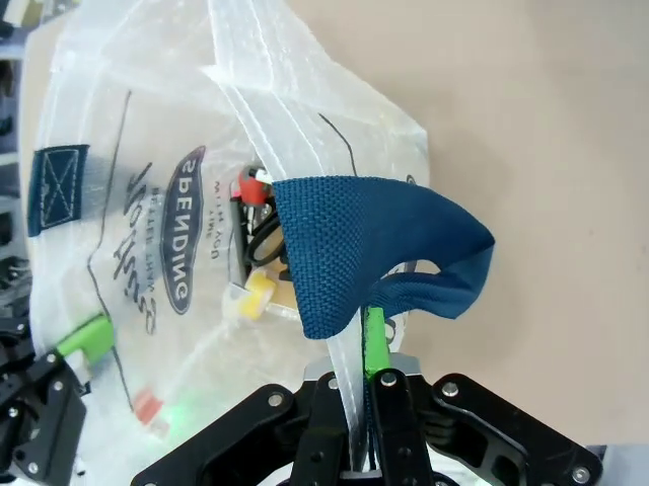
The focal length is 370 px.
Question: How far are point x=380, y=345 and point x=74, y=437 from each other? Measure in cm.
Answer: About 14.6 centimetres

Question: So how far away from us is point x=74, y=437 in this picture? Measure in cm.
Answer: About 12.6 centimetres

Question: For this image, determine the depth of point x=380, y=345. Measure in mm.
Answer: About 128 millimetres

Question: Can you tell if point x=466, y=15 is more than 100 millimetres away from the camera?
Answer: Yes

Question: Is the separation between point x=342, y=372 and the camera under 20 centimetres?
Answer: Yes

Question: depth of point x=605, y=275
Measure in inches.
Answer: About 12.8 inches

